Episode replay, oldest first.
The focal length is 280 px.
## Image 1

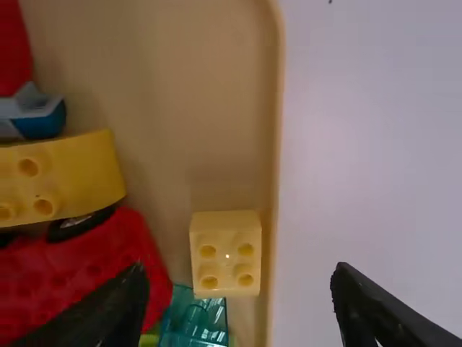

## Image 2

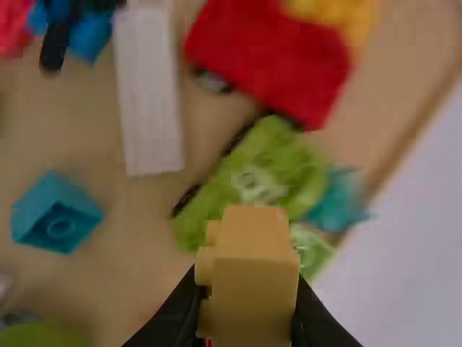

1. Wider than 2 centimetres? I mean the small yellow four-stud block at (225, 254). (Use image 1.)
Yes.
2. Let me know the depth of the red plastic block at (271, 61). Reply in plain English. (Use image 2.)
15.6 centimetres or so.
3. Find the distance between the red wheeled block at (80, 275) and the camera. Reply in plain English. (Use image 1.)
I'd estimate 11.5 centimetres.
